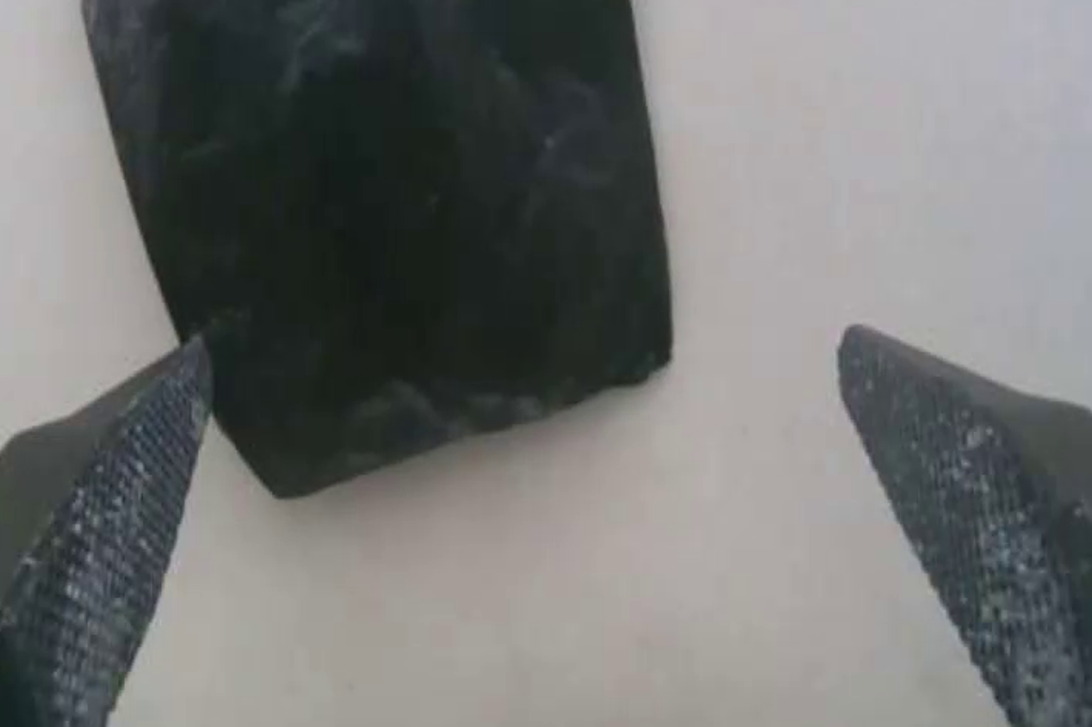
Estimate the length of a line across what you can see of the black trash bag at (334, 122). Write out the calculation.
Physical size ≈ 29.2 cm
Opposite edges: (118, 155), (640, 77)
Size in the image = √((640 - 118)² + (155 - 77)²) = 528 px
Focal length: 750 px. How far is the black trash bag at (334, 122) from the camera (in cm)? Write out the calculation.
Depth = focal length · physical size / size in the image = 750 · 29.2 / 528 = 41.5 cm
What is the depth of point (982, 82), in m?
0.397
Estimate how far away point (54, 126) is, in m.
0.438
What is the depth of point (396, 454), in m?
0.488
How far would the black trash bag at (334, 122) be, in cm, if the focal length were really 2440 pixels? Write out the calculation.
Depth = focal length · physical size / size in the image = 2440 · 29.2 / 528 = 134.9 cm
